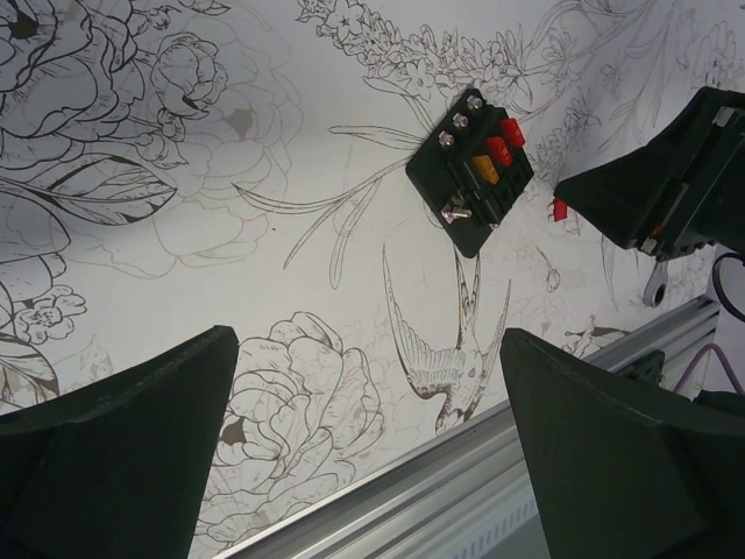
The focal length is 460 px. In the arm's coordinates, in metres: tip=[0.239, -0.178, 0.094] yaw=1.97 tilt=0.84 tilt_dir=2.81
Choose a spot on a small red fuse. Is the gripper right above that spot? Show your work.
Small red fuse: pixel (497, 146)
Where the gripper would land: (247, 274)
Offset right in the picture: about 0.143 m
Offset up in the picture: about 0.059 m
Picture right, in the arm's axes = (cos(yaw), sin(yaw)) = (cos(1.97), sin(1.97)) = (-0.389, 0.921)
Picture up, in the arm's axes = (-sin(yaw), cos(yaw)) = (-0.921, -0.389)
Move = offset right * picture right + offset up * picture up = 0.143 * (-0.389, 0.921) + 0.059 * (-0.921, -0.389) = (-0.110, 0.109) m
New position = tip + move = (0.239, -0.178) + (-0.110, 0.109) = (0.129, -0.069) m
Distance to move = sqrt((-0.110)^2 + 0.109^2) = 0.155 m
Lined up (within 0.02 m)? 0.155 >= 0.02, so no
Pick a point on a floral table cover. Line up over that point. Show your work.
Floral table cover: pixel (205, 154)
Where the gripper would land: (247, 274)
Offset right in the picture: about -0.014 m
Offset up in the picture: about 0.056 m
Picture right, in the arm's axes = (cos(yaw), sin(yaw)) = (cos(1.97), sin(1.97)) = (-0.389, 0.921)
Picture up, in the arm's axes = (-sin(yaw), cos(yaw)) = (-0.921, -0.389)
Move = offset right * picture right + offset up * picture up = -0.014 * (-0.389, 0.921) + 0.056 * (-0.921, -0.389) = (-0.046, -0.035) m
New position = tip + move = (0.239, -0.178) + (-0.046, -0.035) = (0.193, -0.213) m
Distance to move = sqrt((-0.046)^2 + (-0.035)^2) = 0.058 m
Lined up already (within 0.02 m)? 0.058 >= 0.02, so no
